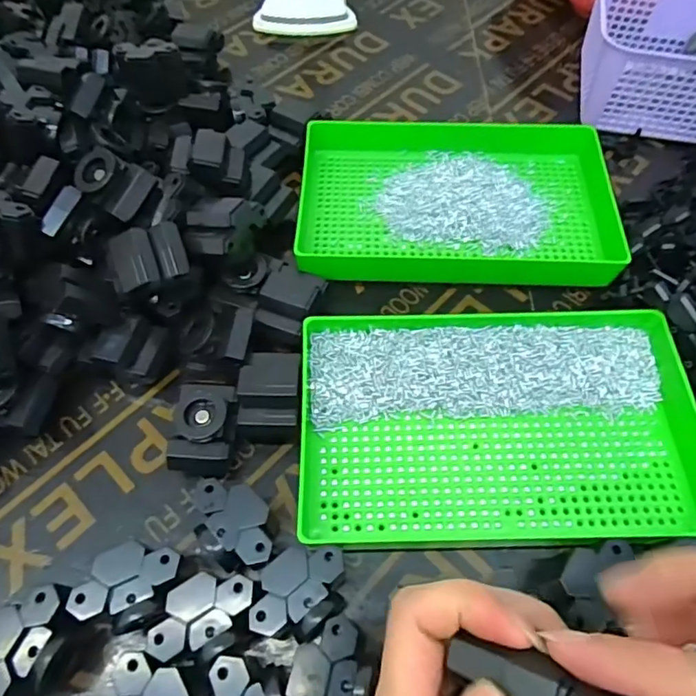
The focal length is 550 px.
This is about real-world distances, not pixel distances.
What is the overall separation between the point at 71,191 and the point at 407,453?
285mm

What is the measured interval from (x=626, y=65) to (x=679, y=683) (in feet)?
1.55

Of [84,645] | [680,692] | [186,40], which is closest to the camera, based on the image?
[680,692]

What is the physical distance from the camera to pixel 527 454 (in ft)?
1.15

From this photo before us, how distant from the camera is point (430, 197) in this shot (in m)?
0.44

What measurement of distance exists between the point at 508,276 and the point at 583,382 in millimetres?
108

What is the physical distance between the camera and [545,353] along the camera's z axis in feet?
1.22

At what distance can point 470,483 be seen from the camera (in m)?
0.34

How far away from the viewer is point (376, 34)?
0.59 m

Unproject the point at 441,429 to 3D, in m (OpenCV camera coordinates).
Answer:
(0.062, 0.053, 0.358)

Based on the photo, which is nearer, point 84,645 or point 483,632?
point 483,632

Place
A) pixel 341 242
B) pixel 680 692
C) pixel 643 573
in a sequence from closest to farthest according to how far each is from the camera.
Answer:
pixel 680 692, pixel 643 573, pixel 341 242

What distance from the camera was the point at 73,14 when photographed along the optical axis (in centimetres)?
54.0

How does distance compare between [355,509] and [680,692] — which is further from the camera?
[355,509]

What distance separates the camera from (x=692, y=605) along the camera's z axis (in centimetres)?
16.8

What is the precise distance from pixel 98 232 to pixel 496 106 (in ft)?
1.28

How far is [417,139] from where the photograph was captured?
1.597ft

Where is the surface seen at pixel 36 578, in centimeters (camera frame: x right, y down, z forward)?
(-18.7, 13.8, 32.9)

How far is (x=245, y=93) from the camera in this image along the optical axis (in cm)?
49.1

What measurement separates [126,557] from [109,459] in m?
0.09

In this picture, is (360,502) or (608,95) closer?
(360,502)

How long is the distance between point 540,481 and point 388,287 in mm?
184

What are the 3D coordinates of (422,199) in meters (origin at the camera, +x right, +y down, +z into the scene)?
(0.061, -0.121, 0.445)
